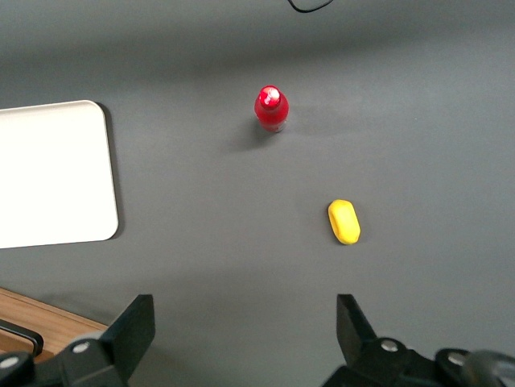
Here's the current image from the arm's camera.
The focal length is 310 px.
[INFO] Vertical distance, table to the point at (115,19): 0 cm
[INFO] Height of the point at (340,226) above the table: 3 cm
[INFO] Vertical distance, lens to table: 57 cm
